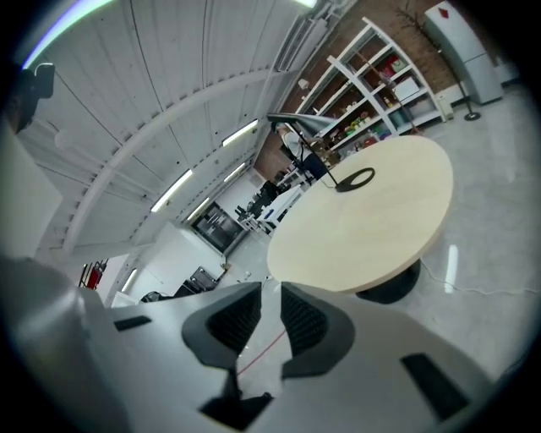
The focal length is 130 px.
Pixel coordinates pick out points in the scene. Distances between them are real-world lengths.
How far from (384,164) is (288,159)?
16.378 feet

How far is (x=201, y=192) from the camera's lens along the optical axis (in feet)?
14.526

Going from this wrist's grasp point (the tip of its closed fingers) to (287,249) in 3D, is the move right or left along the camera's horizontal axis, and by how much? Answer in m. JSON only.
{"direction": "right", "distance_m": 0.067}

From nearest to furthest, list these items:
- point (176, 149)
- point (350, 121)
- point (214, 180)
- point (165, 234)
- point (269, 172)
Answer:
point (176, 149) < point (350, 121) < point (165, 234) < point (214, 180) < point (269, 172)

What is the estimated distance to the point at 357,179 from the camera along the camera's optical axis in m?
0.499

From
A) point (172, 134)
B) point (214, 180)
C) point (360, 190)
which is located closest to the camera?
point (360, 190)

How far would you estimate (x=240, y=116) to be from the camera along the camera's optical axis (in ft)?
8.836

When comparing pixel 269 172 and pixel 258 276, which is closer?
pixel 258 276

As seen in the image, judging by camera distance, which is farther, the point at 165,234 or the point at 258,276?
the point at 165,234

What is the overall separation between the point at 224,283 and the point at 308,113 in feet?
17.699

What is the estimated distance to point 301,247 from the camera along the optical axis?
0.494 metres

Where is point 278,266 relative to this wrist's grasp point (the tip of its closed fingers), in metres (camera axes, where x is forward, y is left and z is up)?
(0.407, -0.024, -0.145)

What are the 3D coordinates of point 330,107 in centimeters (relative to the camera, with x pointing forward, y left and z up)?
(224.2, -131.5, 261.1)

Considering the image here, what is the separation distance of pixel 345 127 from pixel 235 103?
2.599 meters

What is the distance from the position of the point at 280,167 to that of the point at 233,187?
7.518ft

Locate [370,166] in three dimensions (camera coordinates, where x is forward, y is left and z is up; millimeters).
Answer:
(484, -449, 250)

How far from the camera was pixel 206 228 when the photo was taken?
171.34 inches

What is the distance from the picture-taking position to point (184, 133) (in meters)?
1.769

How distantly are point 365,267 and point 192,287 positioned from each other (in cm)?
501.8

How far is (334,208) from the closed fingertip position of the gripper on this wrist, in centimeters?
48.9

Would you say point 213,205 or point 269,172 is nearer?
point 213,205

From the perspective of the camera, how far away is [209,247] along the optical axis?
14.604 ft

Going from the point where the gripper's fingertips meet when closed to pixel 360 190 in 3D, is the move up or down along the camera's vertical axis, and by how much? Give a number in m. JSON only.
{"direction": "up", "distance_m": 0.167}

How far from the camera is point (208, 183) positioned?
4.406 m

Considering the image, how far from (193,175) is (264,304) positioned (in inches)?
142.43

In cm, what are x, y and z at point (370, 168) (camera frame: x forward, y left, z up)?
(45.6, -42.1, 22.4)

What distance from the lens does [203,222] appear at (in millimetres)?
4342
